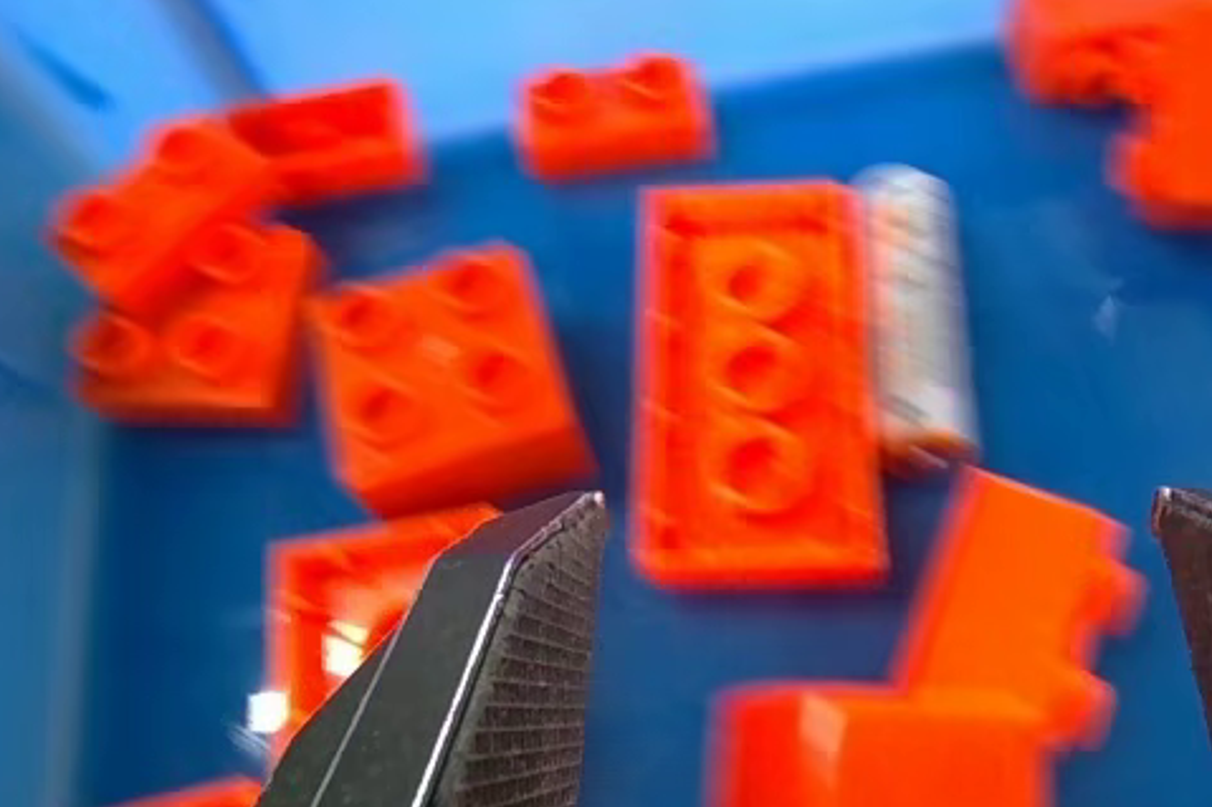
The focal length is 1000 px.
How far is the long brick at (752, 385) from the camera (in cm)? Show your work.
Actual size: about 3.5 cm
Edge pixels: (636, 385), (871, 385)
Apparent size = 871 - 636 = 235 px
Distance = focal length * actual size / apparent size = 1000 * 3.5 / 235 = 14.9 cm
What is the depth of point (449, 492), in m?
0.148
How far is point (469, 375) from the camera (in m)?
0.147
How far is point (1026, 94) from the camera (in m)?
0.187
